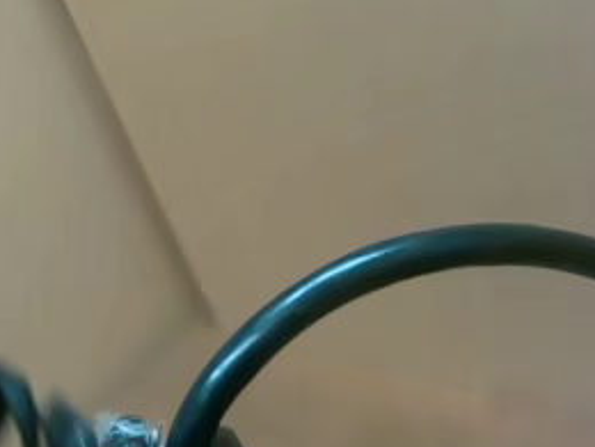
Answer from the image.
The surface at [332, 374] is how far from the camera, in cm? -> Approximately 94.4 cm
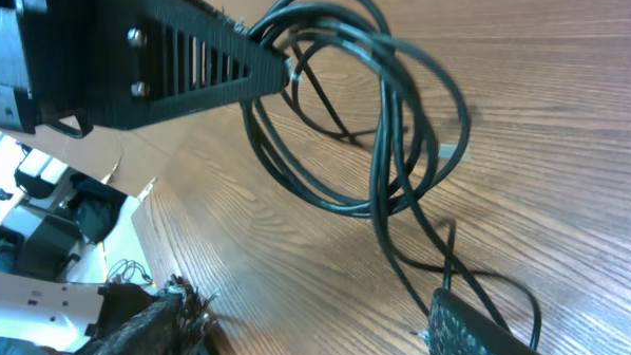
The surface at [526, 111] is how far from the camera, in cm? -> Approximately 38.2 cm
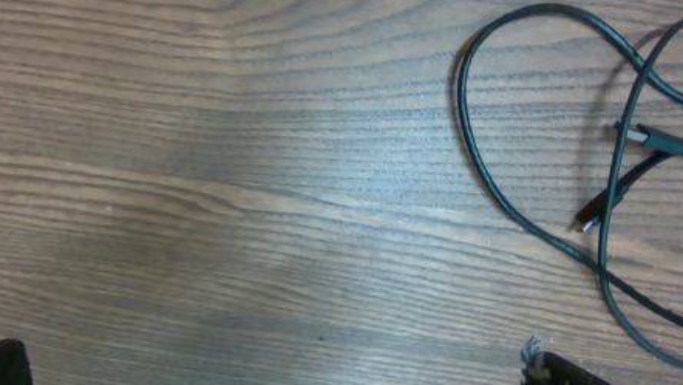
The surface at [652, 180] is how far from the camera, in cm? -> Approximately 30.3 cm
